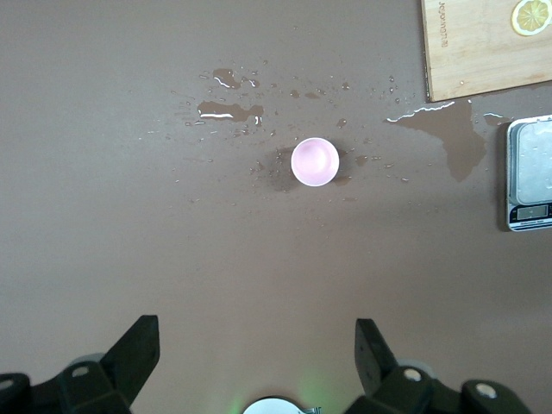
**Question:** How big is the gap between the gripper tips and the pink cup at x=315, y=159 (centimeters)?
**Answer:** Approximately 44.8 cm.

